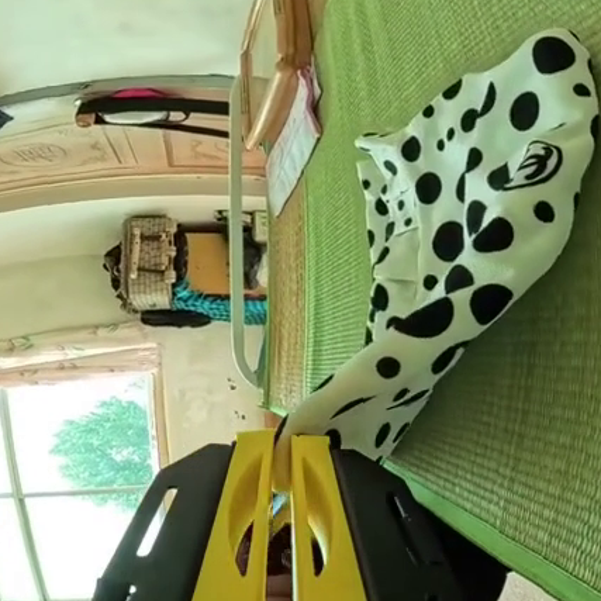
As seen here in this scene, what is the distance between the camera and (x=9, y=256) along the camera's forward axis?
241.6cm

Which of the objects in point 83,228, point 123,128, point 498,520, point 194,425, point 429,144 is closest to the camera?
point 498,520

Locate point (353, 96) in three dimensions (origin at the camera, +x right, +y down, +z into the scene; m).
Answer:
(0.068, -0.267, 0.498)

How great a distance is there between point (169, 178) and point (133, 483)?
2.329 m

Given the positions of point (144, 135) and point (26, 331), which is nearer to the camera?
point (144, 135)

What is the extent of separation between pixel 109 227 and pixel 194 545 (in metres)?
2.512

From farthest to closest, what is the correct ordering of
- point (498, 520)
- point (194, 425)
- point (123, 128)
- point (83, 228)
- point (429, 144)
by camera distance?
point (194, 425) > point (83, 228) > point (123, 128) > point (429, 144) > point (498, 520)

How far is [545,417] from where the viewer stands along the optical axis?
0.621 feet

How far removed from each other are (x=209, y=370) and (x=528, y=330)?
2.760 metres

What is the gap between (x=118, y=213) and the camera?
2.073 m

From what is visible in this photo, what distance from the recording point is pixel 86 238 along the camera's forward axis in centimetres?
240.3

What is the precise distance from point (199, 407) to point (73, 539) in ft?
5.667

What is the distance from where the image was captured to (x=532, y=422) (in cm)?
19.7

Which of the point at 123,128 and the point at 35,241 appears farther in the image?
the point at 35,241

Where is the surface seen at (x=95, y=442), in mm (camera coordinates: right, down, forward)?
(-1649, 1027, 2732)

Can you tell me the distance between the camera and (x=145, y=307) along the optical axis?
233.0cm

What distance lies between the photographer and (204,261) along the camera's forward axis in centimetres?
227.8

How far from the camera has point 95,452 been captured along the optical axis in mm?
2727

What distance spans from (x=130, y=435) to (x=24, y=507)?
1.246 metres

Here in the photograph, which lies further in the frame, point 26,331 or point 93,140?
point 26,331

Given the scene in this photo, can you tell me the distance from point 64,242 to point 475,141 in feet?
8.926

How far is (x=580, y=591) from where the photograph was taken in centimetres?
13.2

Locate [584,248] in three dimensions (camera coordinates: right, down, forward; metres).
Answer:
(0.144, -0.038, 0.180)
